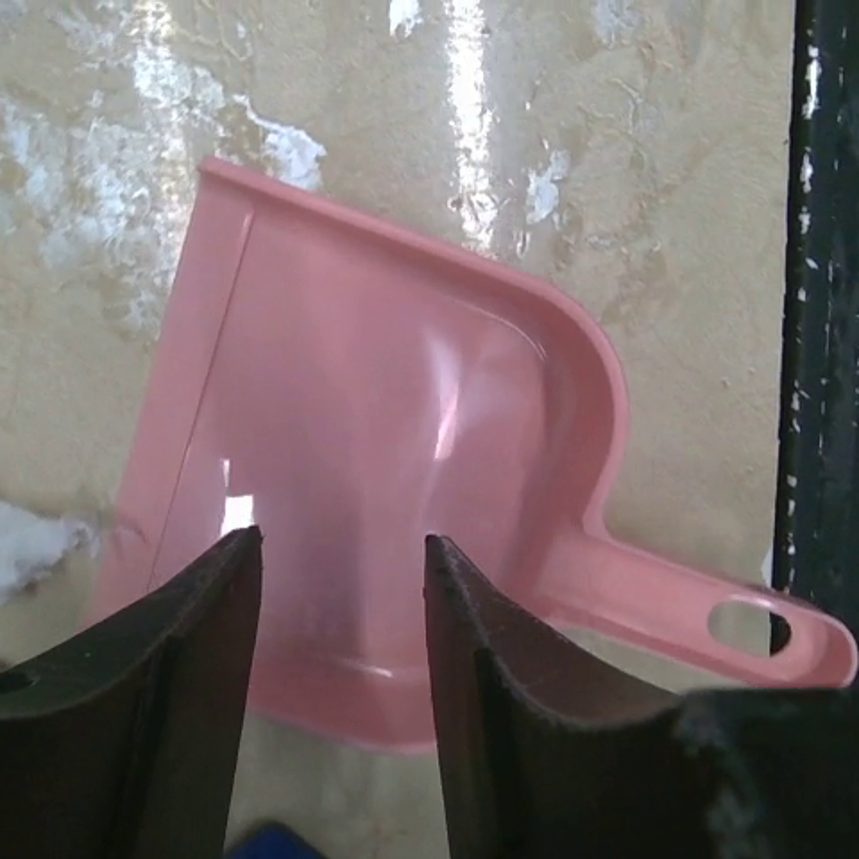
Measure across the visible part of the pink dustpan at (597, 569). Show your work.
Actual size ≈ 20.3 cm
Edge pixels: (146, 401), (853, 665)
Size in the image = √((853 − 146)² + (665 − 401)²) = 755 px
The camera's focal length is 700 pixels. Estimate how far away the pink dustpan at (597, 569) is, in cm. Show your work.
Distance = focal length × actual size ÷ size in the image = 700 × 20.3 ÷ 755 = 18.8 cm
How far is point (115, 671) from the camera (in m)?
0.08
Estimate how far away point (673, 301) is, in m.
0.20
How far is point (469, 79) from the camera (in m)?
0.18
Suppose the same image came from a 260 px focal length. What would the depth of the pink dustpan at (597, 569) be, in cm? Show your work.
Distance = focal length × actual size ÷ size in the image = 260 × 20.3 ÷ 755 = 7.0 cm
